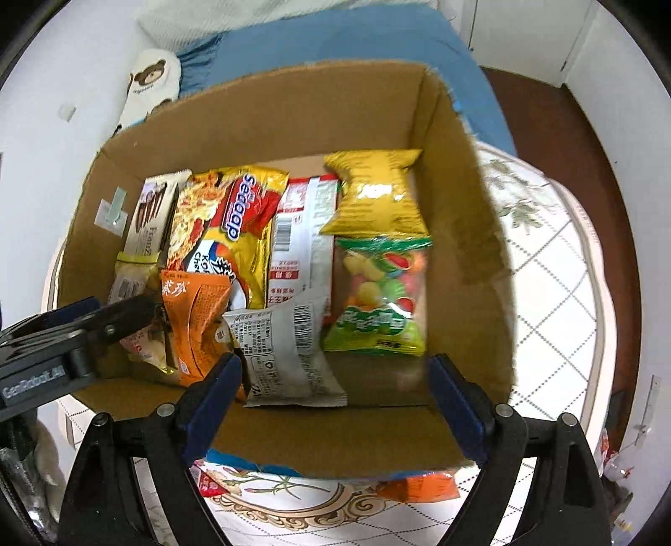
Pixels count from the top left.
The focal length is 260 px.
1. Say the depth of the orange packet near x=195, y=315.
A: 3.9cm
B: 37.2cm
C: 17.6cm
D: 8.3cm
C: 17.6cm
2. Estimate how far from the lens the yellow bag near x=373, y=198 is.
A: 83.1cm
B: 8.4cm
C: 18.0cm
D: 38.6cm
C: 18.0cm
3. Looking at this photo, what's the depth of the green candy bag near x=378, y=294?
A: 3.8cm
B: 8.3cm
C: 1.8cm
D: 18.0cm
D: 18.0cm
4. Depth of point x=268, y=214 from the viewer?
A: 88.7cm
B: 176.3cm
C: 22.5cm
D: 44.7cm
C: 22.5cm
